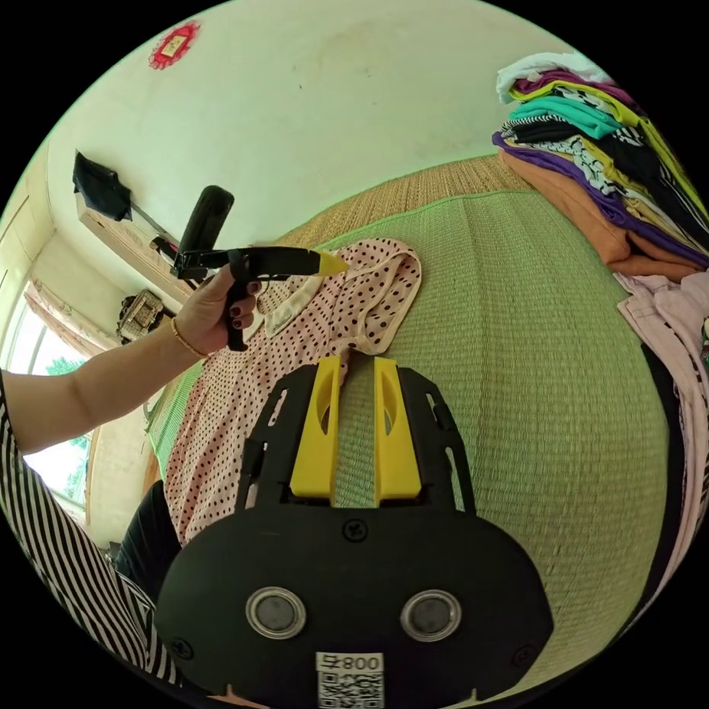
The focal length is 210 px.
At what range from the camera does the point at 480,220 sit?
0.25 meters

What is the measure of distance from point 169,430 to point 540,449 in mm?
865

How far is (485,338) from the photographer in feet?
0.58

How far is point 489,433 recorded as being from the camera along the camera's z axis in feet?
0.45

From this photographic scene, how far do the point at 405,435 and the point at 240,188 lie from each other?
1.01m

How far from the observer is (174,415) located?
554 mm

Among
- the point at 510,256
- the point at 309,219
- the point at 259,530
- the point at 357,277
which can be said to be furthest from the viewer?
the point at 309,219

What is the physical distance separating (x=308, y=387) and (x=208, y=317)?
0.17 metres

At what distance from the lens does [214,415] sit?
39.1 cm

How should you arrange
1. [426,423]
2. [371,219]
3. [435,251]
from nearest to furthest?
[426,423] → [435,251] → [371,219]

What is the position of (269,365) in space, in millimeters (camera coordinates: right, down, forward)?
(-145, 18, 350)

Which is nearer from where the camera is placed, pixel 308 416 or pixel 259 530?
pixel 259 530

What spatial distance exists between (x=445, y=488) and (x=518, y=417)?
123mm

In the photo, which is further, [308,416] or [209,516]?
[209,516]

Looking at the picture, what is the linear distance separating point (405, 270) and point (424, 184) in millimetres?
335

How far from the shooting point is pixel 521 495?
0.332 ft

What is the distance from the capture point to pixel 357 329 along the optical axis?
0.26 metres

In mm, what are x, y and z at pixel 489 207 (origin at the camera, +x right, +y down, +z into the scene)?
(216, -240, 259)

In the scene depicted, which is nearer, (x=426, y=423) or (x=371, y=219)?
(x=426, y=423)

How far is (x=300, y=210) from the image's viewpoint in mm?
709

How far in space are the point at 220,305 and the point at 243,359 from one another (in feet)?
0.84

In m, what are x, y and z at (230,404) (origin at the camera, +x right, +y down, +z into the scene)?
(-0.228, 0.089, 0.346)

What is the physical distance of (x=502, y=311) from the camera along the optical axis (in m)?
0.18
